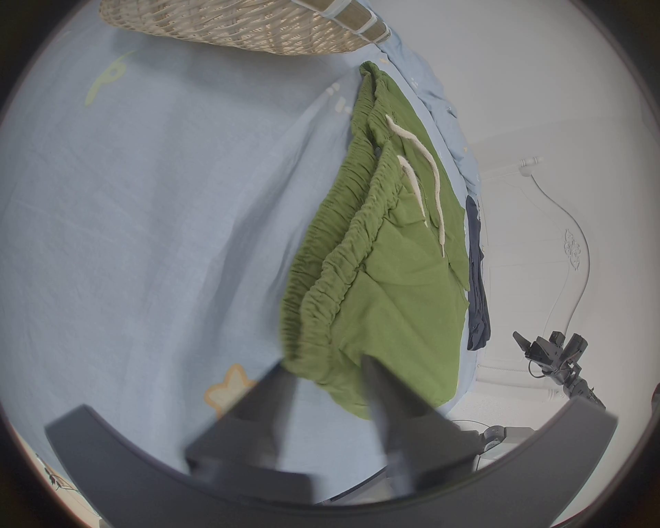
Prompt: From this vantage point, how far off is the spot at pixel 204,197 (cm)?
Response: about 7.4 centimetres

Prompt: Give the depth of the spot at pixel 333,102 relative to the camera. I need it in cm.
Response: about 13.4 centimetres

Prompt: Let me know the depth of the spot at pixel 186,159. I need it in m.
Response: about 0.067 metres

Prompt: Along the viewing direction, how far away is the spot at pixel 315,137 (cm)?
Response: about 12.1 centimetres

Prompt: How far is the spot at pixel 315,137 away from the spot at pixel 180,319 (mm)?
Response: about 147 millimetres

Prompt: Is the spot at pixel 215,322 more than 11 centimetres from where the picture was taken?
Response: no

